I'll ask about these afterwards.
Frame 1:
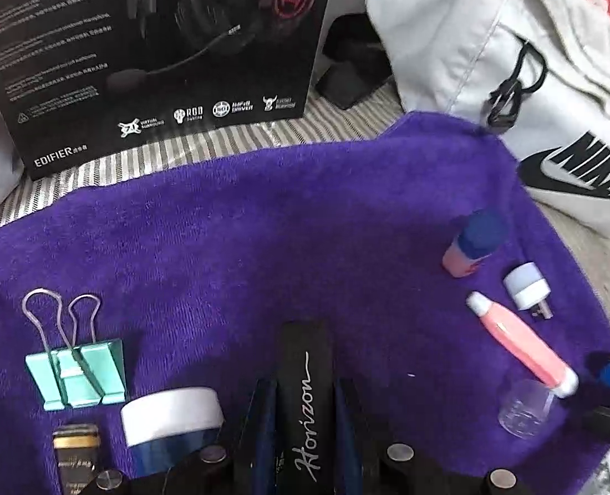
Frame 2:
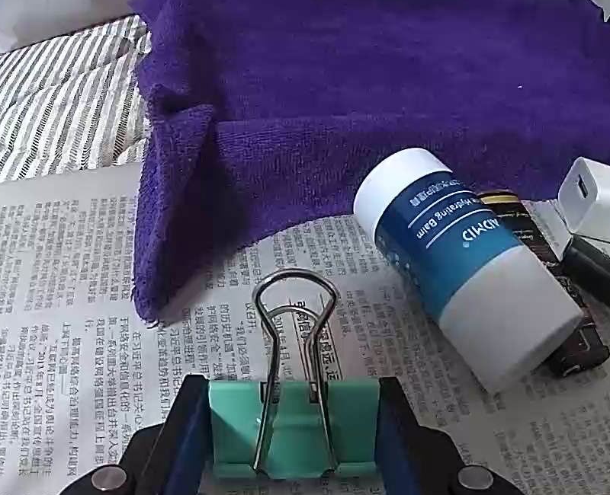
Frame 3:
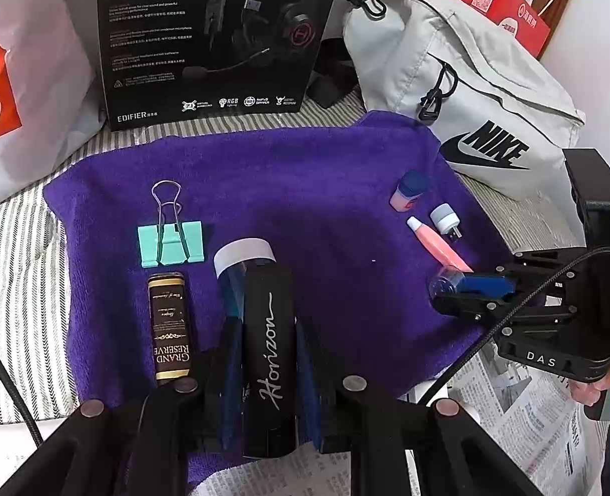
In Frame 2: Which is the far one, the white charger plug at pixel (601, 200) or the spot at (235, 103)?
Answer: spot at (235, 103)
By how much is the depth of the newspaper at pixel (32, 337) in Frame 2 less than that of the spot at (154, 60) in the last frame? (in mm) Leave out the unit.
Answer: 73
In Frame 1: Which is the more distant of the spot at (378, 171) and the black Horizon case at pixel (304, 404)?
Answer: spot at (378, 171)
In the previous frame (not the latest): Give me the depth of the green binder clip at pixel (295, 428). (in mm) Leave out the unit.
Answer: 105
